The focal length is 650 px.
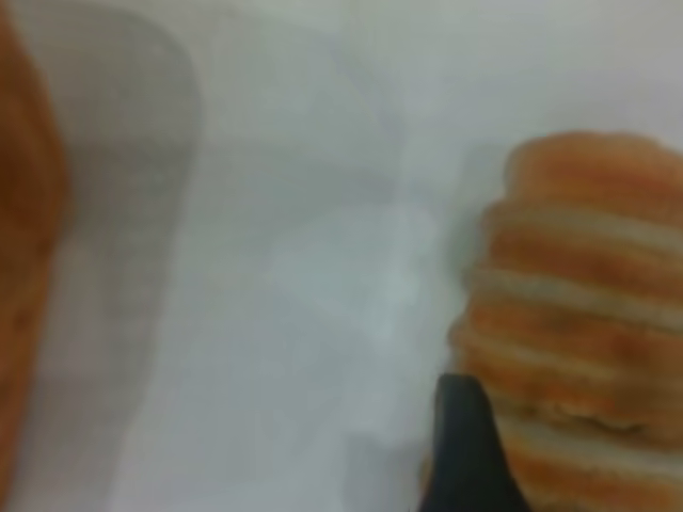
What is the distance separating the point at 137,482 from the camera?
0.620 ft

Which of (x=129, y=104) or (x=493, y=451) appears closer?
(x=493, y=451)

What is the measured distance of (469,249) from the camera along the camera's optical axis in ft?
0.604

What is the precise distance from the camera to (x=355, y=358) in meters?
0.185

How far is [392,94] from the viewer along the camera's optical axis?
0.192 meters

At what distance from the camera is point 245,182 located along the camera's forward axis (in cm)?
19.4

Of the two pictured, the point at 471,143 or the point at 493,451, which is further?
the point at 471,143

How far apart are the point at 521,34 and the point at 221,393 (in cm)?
13.5

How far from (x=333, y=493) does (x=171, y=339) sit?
64 millimetres

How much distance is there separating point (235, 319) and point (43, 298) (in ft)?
0.194

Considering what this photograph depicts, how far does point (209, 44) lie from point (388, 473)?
0.452 ft

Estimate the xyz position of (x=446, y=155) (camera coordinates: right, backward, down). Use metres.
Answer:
(0.032, -0.188, -0.031)

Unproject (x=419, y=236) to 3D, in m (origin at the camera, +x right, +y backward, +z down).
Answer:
(0.024, -0.186, -0.007)

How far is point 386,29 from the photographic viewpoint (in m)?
0.194

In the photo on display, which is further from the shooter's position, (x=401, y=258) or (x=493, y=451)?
(x=401, y=258)

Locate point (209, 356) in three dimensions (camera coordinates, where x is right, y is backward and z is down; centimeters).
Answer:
(-3.7, -19.0, 2.8)

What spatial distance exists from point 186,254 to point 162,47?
6.5 cm

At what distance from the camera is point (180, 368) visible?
0.626 feet

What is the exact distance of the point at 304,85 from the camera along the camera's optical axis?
0.195 metres

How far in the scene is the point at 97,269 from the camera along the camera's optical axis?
0.647 feet
